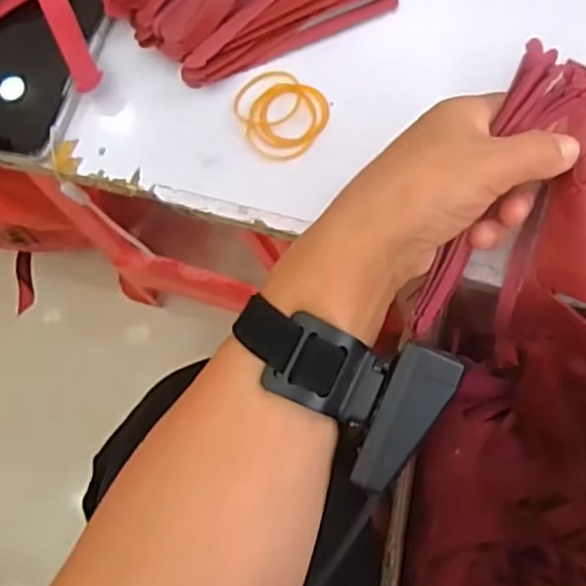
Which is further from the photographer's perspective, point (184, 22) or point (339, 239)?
point (184, 22)

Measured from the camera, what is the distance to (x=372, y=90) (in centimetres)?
40.4

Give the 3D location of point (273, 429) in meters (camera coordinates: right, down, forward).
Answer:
(-0.006, 0.056, 0.282)

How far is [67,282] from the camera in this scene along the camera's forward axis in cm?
96.7

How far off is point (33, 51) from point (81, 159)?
10.9 centimetres

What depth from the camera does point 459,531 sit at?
23.55 inches

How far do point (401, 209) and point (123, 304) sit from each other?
740 millimetres

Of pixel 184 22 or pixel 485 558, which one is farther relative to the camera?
pixel 485 558

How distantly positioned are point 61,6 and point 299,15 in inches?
6.21

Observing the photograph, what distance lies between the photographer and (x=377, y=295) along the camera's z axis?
29.7 centimetres

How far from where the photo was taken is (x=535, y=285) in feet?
1.102

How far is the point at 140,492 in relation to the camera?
0.923 ft

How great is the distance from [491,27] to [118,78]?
0.253m

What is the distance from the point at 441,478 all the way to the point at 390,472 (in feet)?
1.204

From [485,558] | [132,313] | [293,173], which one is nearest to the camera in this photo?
[293,173]

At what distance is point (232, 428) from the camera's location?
0.279m

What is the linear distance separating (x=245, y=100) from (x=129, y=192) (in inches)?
3.64

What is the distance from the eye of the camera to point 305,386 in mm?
282

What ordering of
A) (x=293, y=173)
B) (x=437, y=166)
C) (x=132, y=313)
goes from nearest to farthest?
(x=437, y=166), (x=293, y=173), (x=132, y=313)

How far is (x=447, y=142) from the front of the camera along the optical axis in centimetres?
28.8

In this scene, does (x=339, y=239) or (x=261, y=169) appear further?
(x=261, y=169)

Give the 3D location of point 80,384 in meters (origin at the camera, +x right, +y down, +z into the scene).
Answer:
(-0.273, 0.117, 0.950)

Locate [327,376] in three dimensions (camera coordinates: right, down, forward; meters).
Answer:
(0.017, 0.035, 0.282)
